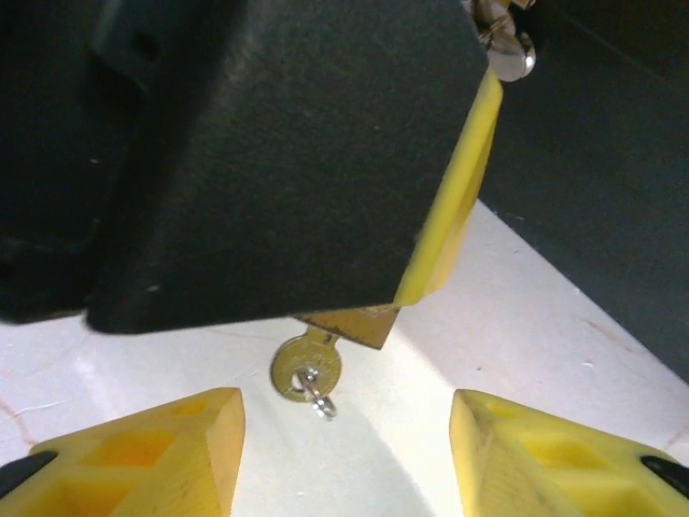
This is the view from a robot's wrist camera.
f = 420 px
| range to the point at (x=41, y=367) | 12.5cm. |
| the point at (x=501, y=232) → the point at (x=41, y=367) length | 14.9cm. |
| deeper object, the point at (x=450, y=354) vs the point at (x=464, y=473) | The point at (x=450, y=354). |
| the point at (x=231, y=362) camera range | 12.5cm. |
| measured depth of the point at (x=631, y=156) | 8.9cm. |
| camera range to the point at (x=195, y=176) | 3.9cm. |
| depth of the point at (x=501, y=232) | 13.8cm. |
